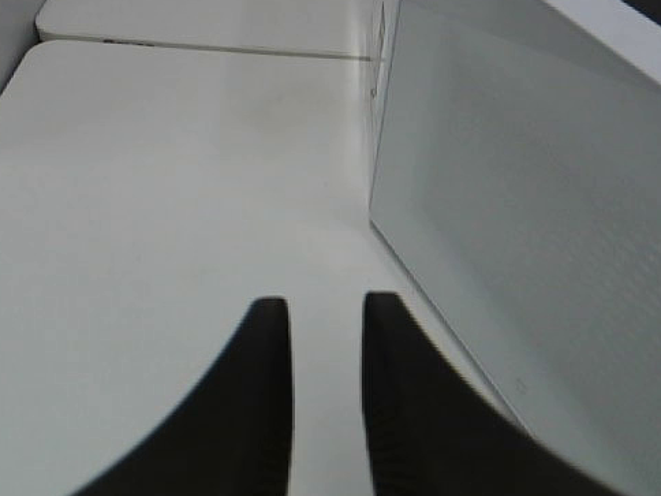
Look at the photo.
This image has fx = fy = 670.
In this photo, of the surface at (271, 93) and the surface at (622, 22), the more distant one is the surface at (271, 93).
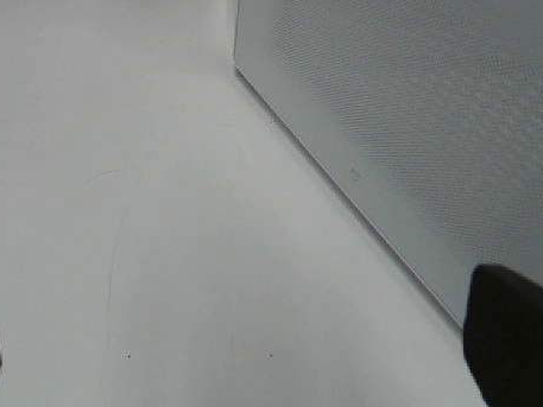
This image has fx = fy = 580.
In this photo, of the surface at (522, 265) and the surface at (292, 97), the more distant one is the surface at (292, 97).
